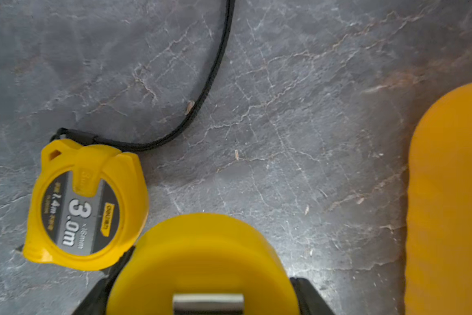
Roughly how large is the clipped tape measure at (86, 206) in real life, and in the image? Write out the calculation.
Actual size ≈ 5.8 cm
Edges: (32, 197), (146, 216)
Size in pixels = √((146 - 32)² + (216 - 197)²) = 116 px
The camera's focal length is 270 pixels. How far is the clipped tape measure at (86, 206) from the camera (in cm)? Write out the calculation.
Depth = focal length · actual size / size in pixels = 270 · 5.8 / 116 = 13.5 cm
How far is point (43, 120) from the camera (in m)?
0.16
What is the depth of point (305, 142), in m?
0.16
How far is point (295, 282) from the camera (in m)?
0.09
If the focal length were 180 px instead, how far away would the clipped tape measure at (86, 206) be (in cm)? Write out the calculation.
Depth = focal length · actual size / size in pixels = 180 · 5.8 / 116 = 9.0 cm
